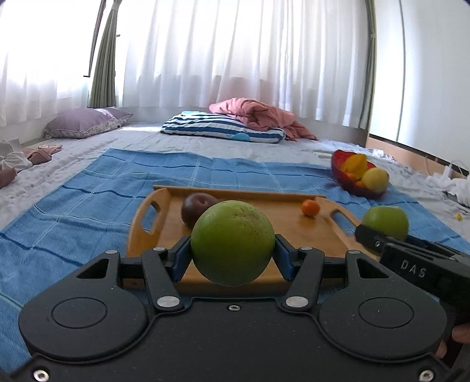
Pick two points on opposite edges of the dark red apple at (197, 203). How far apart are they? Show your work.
Actual span ≈ 5.7 cm
Endpoints: (182, 220), (207, 194)
Apparent span = √((207 − 182)² + (220 − 194)²) = 36 px
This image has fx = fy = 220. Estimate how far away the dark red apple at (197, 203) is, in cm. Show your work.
Distance from the camera = focal length × actual span ÷ apparent span = 220 × 5.7 ÷ 36 = 34.8 cm
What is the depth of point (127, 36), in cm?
134.0
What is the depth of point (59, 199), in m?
0.349
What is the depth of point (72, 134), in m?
0.967
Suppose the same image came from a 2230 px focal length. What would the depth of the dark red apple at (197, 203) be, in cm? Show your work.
Distance from the camera = focal length × actual span ÷ apparent span = 2230 × 5.7 ÷ 36 = 353.1 cm
